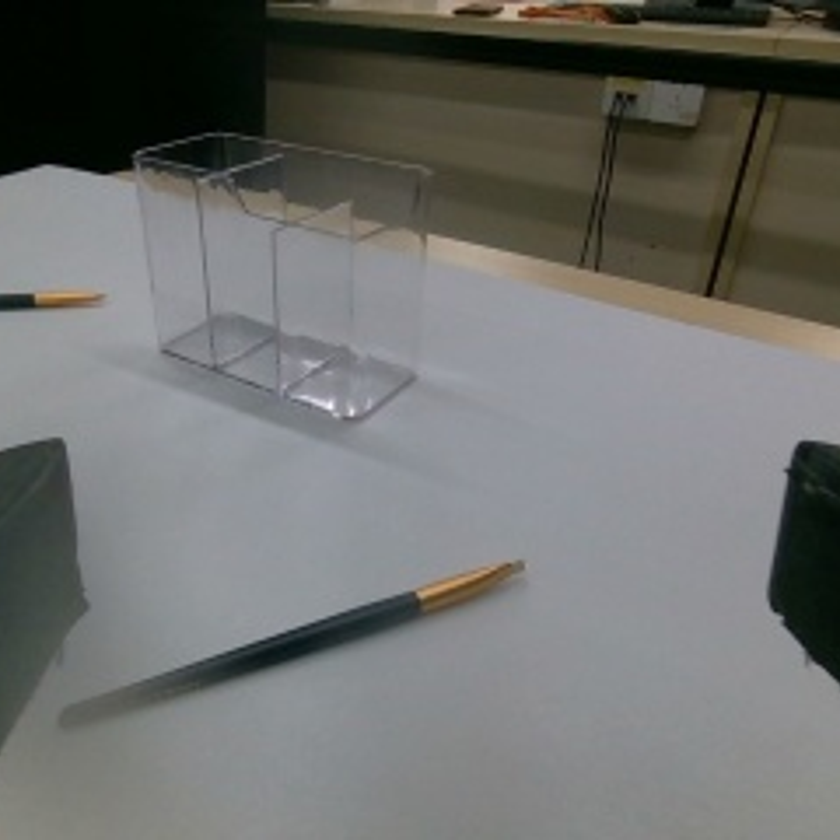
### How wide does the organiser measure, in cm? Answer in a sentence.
It's about 13.1 cm across.

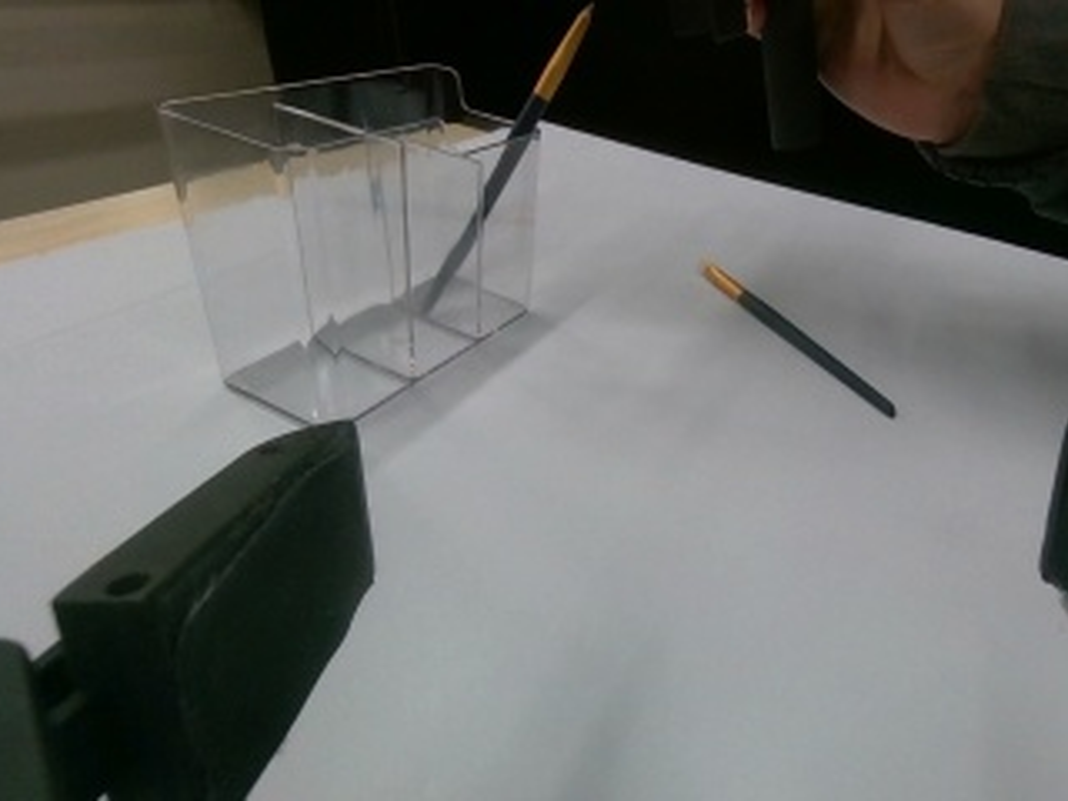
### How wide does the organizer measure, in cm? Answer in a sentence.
It's about 12.9 cm across.

